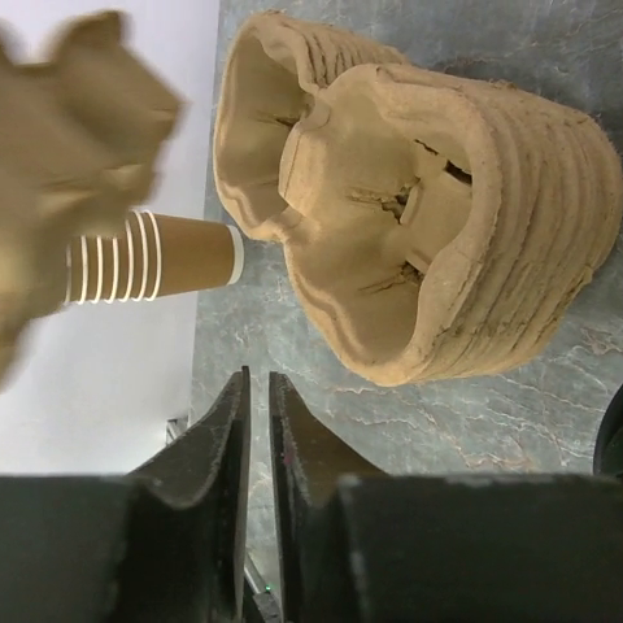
What would you say the width of the brown pulp cup carrier seen at (445, 210) is?
12.9 centimeters
